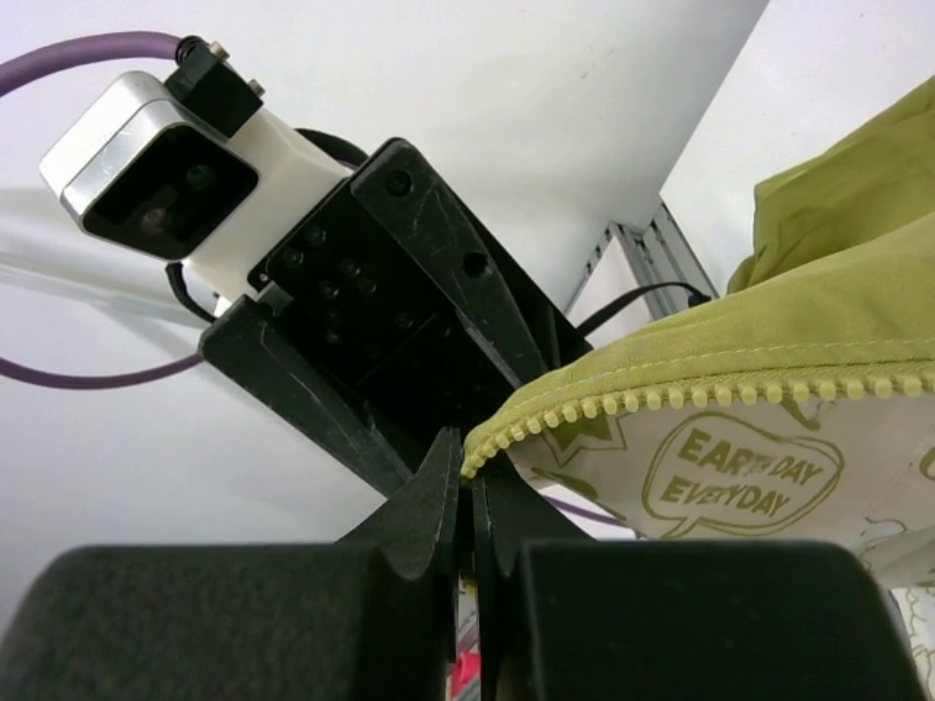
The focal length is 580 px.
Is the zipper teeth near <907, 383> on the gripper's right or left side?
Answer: For alignment with the zipper teeth near <907, 383>, the direction of travel is right.
